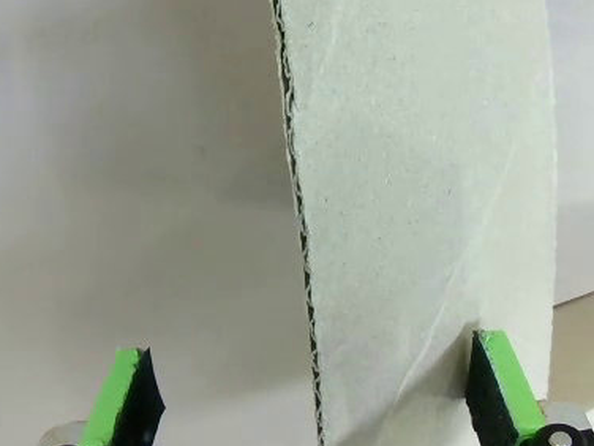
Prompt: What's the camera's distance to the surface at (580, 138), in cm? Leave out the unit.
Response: 30.2

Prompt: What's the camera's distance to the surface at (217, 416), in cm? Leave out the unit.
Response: 28.5

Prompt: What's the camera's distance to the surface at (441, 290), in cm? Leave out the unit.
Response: 13.2

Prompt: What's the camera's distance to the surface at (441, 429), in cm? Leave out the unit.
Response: 14.3

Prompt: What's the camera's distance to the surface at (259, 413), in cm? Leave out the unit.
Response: 29.1

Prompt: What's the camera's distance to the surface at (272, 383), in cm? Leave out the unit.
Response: 28.9

